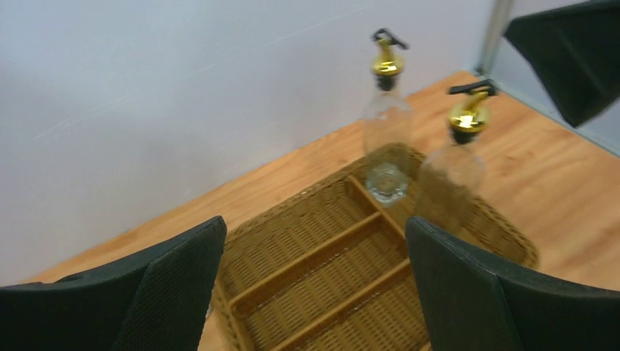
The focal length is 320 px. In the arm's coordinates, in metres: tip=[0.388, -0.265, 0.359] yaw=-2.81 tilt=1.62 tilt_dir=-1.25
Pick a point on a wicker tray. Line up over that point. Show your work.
Wicker tray: at (315, 284)
Where the gripper would land: below the image
Error right in the image ≈ -0.054 m
Error up in the image ≈ 0.118 m
Image right, in the arm's axes = (cos(yaw), sin(yaw)) = (cos(-2.81), sin(-2.81)) = (-0.946, -0.326)
Image up, in the arm's axes = (-sin(yaw), cos(yaw)) = (0.326, -0.946)
Move = error right · image right + error up · image up = -0.054 · (-0.946, -0.326) + 0.118 · (0.326, -0.946) = (0.090, -0.094) m
New position = tip + move = (0.388, -0.265) + (0.090, -0.094) = (0.478, -0.359) m
Length of the move = √(0.090² + (-0.094)²) = 0.130 m
Lined up before moving (within 0.02 m)? 0.130 ≥ 0.02, so no
